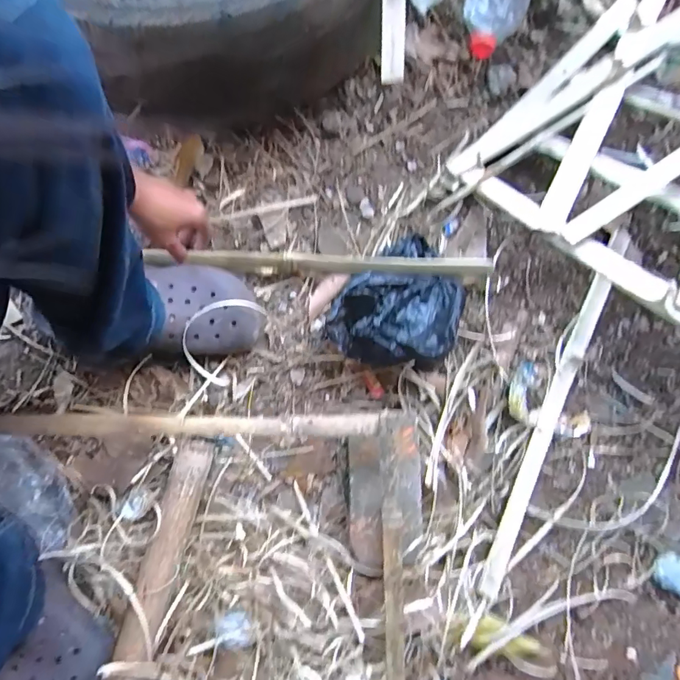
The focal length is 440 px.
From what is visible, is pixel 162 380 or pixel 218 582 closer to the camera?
pixel 218 582

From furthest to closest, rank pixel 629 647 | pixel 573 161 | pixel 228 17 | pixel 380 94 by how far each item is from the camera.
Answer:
pixel 380 94 > pixel 573 161 > pixel 629 647 > pixel 228 17

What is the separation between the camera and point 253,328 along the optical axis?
0.56 meters

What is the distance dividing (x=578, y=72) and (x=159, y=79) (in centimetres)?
60.2

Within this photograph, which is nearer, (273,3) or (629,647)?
(273,3)

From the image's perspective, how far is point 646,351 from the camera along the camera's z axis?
604mm

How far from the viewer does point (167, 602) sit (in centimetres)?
51.2

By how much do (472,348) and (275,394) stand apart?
10.64 inches

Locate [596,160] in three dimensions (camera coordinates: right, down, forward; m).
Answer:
(0.340, -0.238, 0.584)

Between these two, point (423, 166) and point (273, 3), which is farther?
point (423, 166)

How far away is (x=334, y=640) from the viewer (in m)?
0.49

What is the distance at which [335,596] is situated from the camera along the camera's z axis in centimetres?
50.1

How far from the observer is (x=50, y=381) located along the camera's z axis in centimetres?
58.9

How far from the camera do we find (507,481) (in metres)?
0.56

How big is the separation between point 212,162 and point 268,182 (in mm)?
80

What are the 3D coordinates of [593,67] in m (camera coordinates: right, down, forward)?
(0.364, -0.392, 0.634)

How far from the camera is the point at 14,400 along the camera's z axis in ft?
1.93

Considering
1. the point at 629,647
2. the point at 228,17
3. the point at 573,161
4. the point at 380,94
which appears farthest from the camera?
the point at 380,94

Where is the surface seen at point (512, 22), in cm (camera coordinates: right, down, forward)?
(25.9, -47.6, 66.2)

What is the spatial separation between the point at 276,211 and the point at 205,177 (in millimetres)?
114

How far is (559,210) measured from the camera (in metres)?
0.56

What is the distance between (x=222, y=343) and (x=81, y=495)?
0.867 ft

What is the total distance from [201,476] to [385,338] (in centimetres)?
27.3
